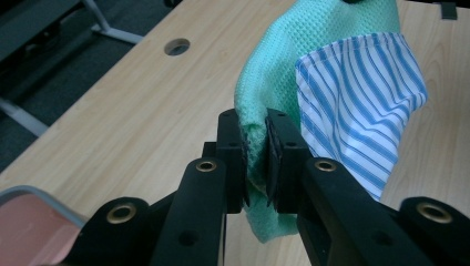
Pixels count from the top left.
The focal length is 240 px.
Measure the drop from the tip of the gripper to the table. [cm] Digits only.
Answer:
17.8
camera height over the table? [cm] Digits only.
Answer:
27.4
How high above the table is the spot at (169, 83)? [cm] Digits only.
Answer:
0.0
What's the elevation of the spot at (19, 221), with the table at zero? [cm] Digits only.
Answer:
5.7
